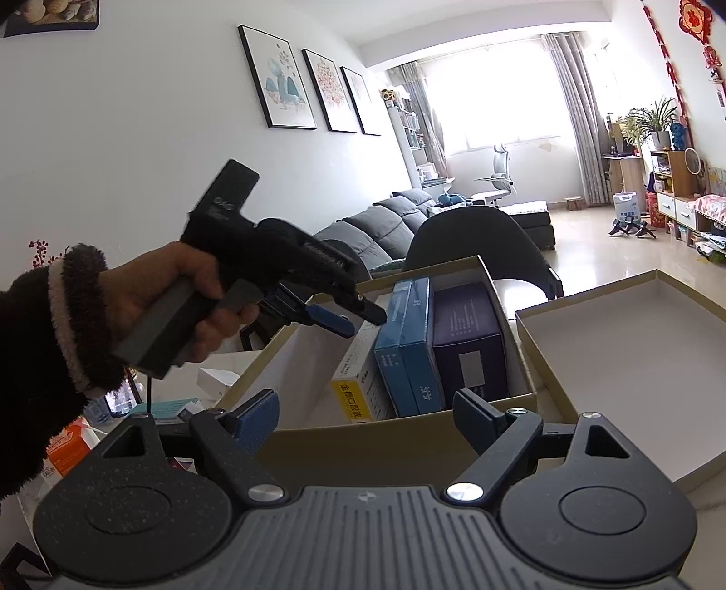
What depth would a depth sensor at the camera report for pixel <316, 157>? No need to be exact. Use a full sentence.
Measured from the camera, pixel <316, 157> is 1.9 metres away.

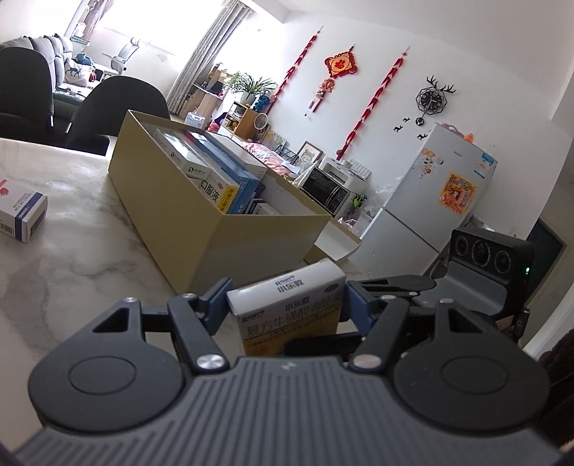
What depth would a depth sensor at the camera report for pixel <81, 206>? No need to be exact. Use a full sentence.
Measured from the camera, pixel <81, 206> is 0.3 metres away.

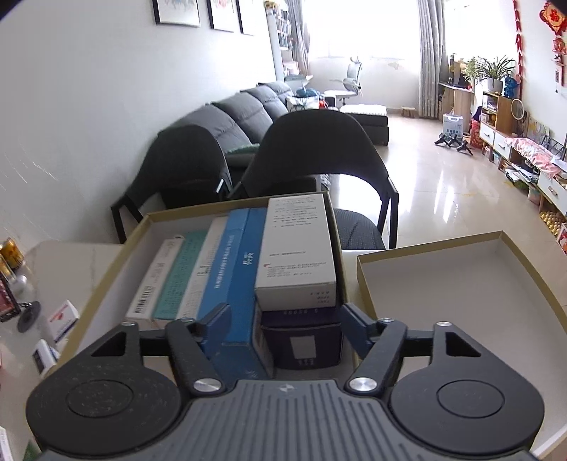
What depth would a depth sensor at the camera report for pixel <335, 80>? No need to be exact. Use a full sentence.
Measured from the camera, pixel <335, 80> is 3.6 metres away.

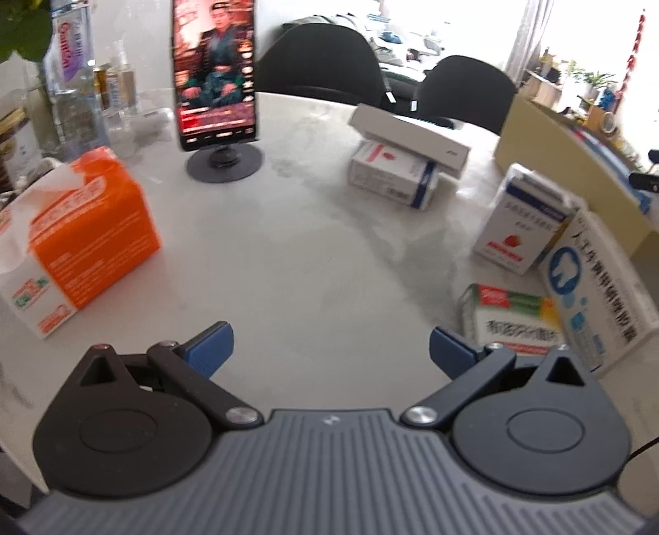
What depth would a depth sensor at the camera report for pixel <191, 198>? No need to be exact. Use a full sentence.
Measured from the camera, pixel <191, 198> is 0.3 metres away.

